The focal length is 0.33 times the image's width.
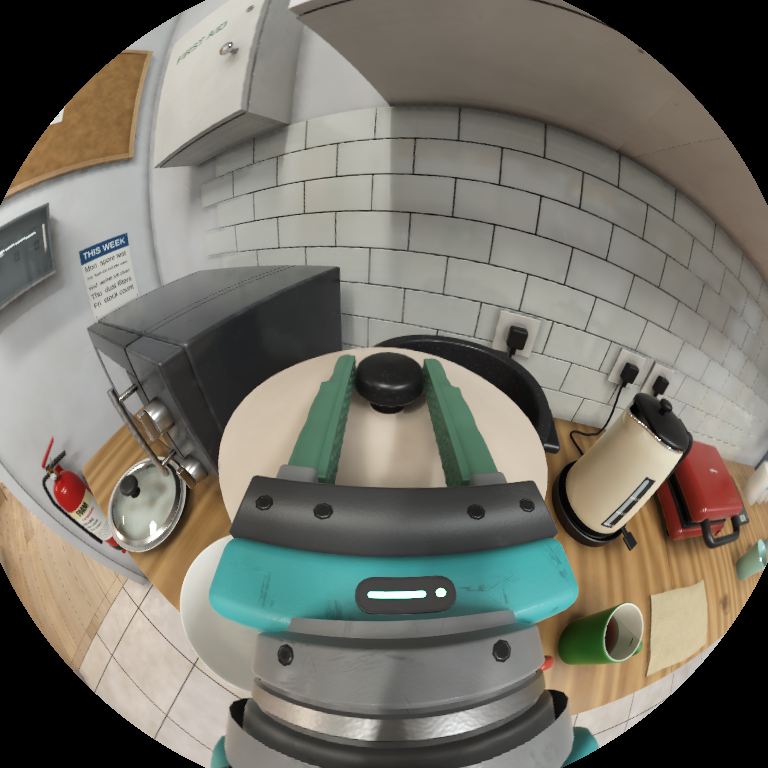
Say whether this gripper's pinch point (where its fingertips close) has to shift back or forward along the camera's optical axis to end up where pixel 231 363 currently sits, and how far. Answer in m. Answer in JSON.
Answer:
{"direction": "forward", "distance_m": 0.076}

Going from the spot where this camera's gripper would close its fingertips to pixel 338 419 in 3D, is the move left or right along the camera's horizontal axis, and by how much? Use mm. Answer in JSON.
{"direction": "left", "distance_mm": 22}

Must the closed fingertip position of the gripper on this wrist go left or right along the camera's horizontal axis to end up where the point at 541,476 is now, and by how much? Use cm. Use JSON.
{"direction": "right", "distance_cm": 10.4}

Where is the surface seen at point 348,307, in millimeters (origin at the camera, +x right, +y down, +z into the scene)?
(-77, -166, 534)

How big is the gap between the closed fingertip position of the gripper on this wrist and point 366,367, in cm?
2.5

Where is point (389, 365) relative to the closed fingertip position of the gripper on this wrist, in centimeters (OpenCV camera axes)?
(0.0, 0.0, -2.1)

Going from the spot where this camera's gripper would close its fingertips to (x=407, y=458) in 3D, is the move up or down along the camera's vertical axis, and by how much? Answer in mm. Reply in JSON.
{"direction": "down", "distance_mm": 50}

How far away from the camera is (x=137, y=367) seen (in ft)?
0.611

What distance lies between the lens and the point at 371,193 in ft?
1.246

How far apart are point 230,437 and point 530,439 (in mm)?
223

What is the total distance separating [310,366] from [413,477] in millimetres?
148

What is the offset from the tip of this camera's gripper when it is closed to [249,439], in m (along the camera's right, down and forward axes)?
(-0.093, 0.048, -0.016)

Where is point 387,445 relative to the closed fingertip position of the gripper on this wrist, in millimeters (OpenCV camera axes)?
(-1, 44, -30)

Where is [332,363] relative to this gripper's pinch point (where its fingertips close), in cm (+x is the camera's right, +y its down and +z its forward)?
(-4.9, -0.8, 5.6)

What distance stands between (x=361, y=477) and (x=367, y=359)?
0.070m

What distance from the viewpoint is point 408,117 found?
10.61 inches

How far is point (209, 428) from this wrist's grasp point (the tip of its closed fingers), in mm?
208

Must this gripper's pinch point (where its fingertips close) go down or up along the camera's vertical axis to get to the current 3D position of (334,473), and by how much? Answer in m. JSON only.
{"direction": "down", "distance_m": 0.044}

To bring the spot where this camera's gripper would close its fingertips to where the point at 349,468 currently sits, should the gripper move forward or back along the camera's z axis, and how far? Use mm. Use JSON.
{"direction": "back", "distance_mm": 41}

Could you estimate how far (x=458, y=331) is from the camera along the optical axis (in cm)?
48.7
